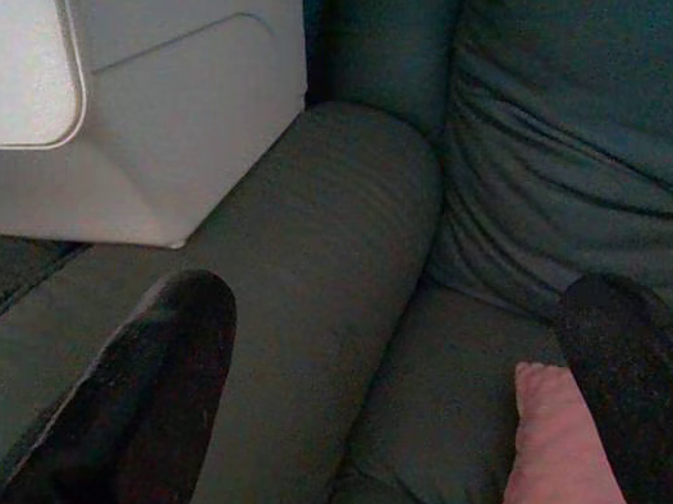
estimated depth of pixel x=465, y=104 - 21.5 in
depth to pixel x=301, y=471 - 13.0 in
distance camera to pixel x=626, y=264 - 19.3 in
